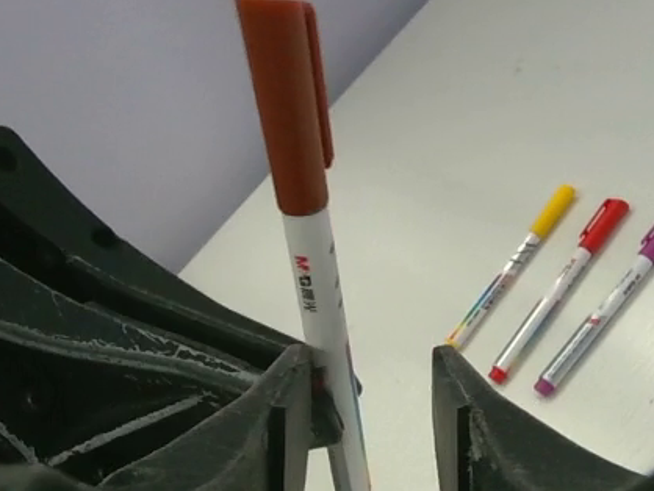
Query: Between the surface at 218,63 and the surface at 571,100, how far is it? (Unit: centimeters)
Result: Looks like 39.0 cm.
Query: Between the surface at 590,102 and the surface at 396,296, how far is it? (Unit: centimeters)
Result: Looks like 21.0 cm.
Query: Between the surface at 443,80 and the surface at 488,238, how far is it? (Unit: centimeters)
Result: Looks like 23.4 cm.
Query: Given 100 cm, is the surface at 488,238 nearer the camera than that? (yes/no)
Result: Yes
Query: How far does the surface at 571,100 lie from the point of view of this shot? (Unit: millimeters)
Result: Roughly 477 mm from the viewpoint.
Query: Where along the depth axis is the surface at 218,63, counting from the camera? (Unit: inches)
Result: 27.5 in from the camera.
